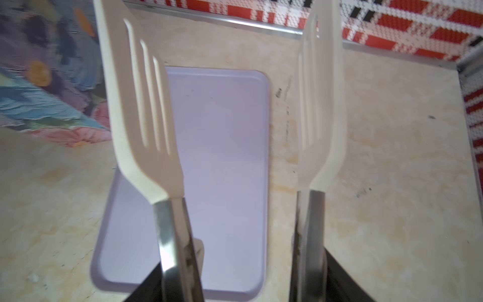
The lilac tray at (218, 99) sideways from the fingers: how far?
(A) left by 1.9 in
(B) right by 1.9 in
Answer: (A)
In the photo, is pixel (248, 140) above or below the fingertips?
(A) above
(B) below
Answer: (A)
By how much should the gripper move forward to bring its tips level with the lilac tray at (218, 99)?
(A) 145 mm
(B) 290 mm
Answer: (B)
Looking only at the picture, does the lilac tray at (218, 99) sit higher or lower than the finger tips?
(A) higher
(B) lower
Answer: (A)
